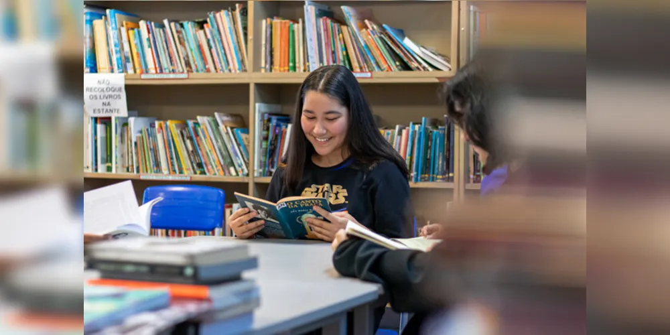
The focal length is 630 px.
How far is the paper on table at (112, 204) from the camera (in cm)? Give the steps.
Opposite edges: (83, 216), (137, 202)
True size: about 15.7 cm
Apparent size = sqrt((137 - 83)^2 + (216 - 202)^2) = 56 px
Depth = focal length * true size / apparent size = 630 * 15.7 / 56 = 176.6 cm
